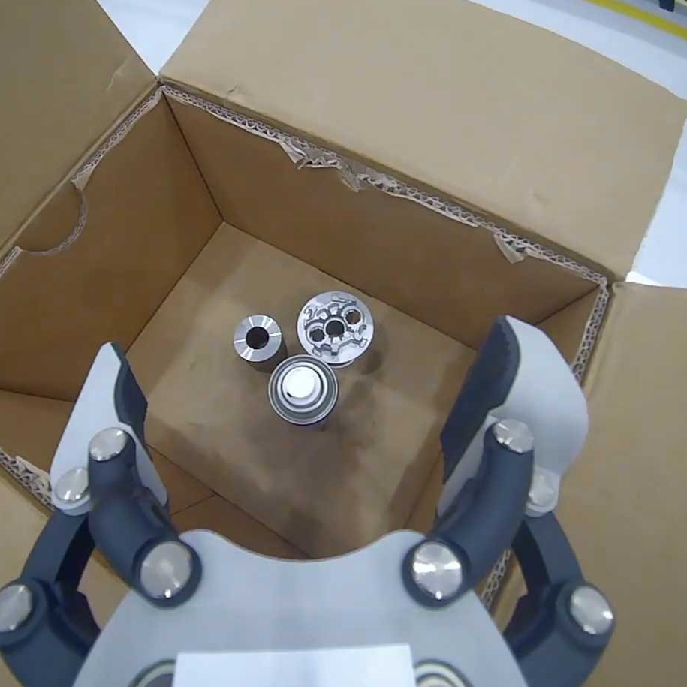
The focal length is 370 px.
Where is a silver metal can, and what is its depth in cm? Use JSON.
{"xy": [304, 390], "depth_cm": 25.6}
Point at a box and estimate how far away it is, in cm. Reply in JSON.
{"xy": [417, 150], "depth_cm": 20.1}
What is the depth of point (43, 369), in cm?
26.3
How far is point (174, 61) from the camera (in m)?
0.235
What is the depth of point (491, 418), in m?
0.076
